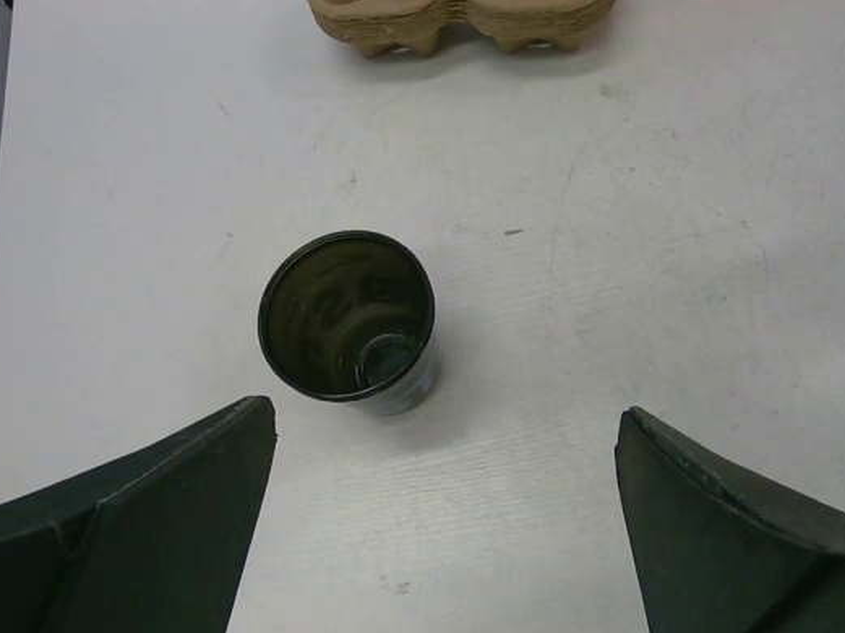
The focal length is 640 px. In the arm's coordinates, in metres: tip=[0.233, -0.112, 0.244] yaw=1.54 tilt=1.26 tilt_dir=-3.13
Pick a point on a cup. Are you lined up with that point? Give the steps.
Cup: at (346, 312)
Going straight down, the gripper lands at: (508, 519)
Gap right in the picture ≈ -0.093 m
Gap up in the picture ≈ 0.116 m
Picture right, in the arm's axes = (cos(yaw), sin(yaw)) = (cos(1.54), sin(1.54)) = (0.031, 1.000)
Picture up, in the arm's axes = (-sin(yaw), cos(yaw)) = (-1.000, 0.031)
Move = gap right × picture right + gap up × picture up = -0.093 × (0.031, 1.000) + 0.116 × (-1.000, 0.031) = (-0.119, -0.089) m
Goal = tip + move = (0.233, -0.112) + (-0.119, -0.089) = (0.114, -0.201) m
Length of the move = √((-0.119)² + (-0.089)²) = 0.149 m
Lined up (within 0.02 m)? 0.149 ≥ 0.02, so no
